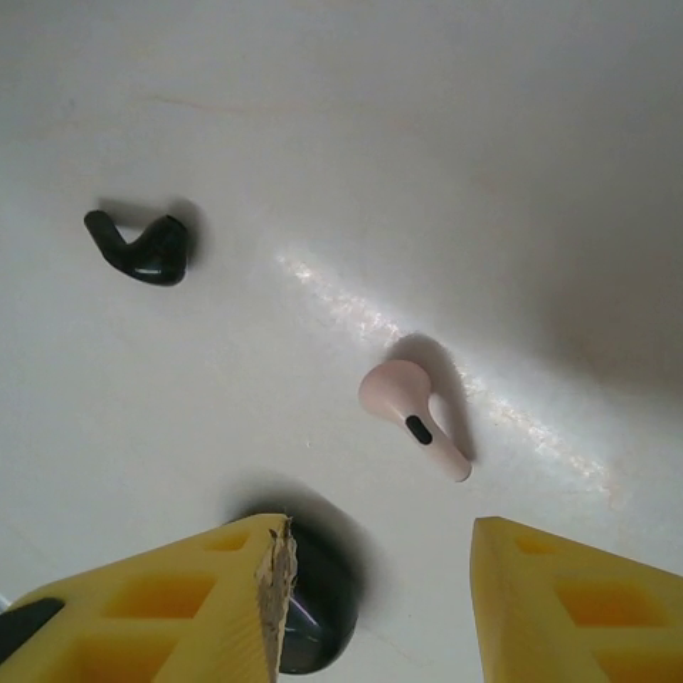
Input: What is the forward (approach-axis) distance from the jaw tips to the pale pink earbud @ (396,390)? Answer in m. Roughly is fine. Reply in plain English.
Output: The pale pink earbud @ (396,390) lies ahead of the gripper tips, along the gripper axis, by 0.03 metres.
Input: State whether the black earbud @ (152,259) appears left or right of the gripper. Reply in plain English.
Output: Compared with the jaws, the black earbud @ (152,259) is off to the left.
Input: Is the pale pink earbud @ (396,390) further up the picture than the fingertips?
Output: Yes.
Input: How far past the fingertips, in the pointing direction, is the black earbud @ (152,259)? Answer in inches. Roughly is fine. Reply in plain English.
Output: Looking down the gripper's axis, the fingertips are behind the black earbud @ (152,259) by 2 inches.
